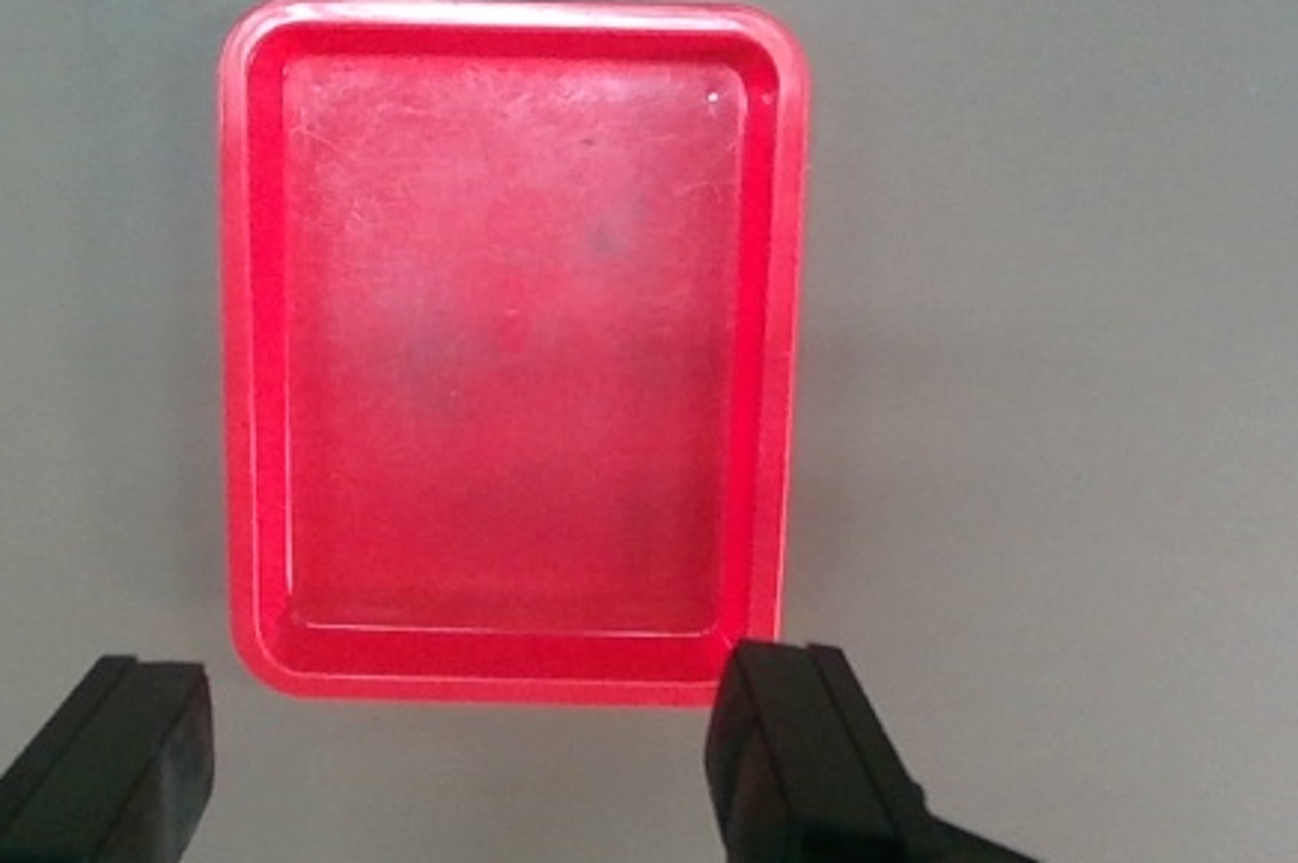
width (the red tray) (cm) = 26
